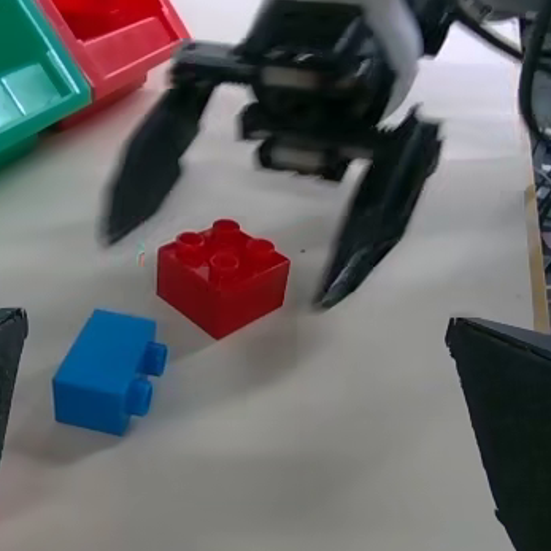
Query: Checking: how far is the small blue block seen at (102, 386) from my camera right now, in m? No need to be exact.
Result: 0.16 m from the camera.
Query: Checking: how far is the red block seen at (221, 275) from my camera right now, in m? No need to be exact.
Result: 0.19 m from the camera.
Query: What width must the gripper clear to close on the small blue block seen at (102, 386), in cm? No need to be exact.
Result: About 2 cm, judging by the image.
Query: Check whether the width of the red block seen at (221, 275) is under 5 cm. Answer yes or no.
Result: Yes.
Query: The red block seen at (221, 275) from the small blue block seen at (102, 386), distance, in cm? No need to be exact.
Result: Just about 6 cm.
